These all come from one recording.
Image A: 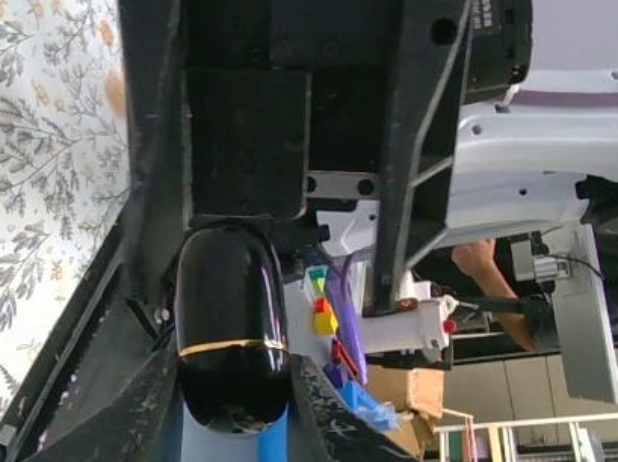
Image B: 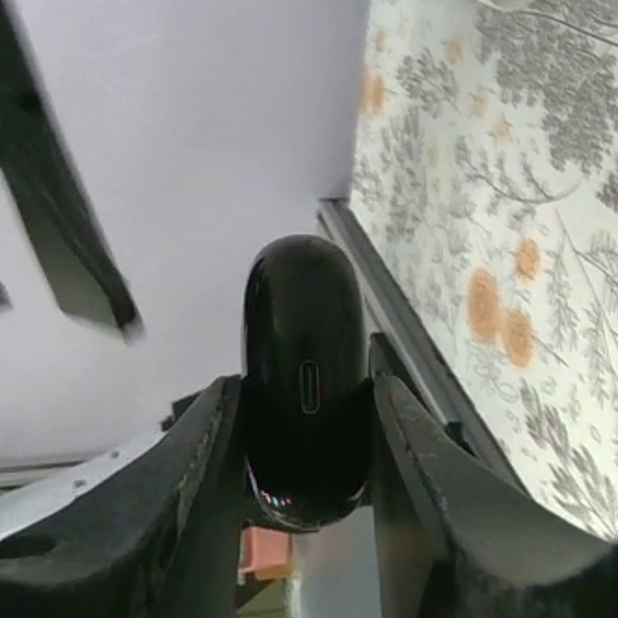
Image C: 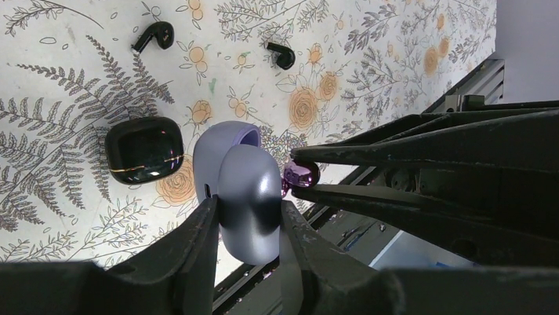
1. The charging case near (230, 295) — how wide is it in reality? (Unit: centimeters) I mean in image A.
About 2.1 cm, judging by the image.
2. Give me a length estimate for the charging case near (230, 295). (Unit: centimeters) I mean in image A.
Probably 4.1 cm.
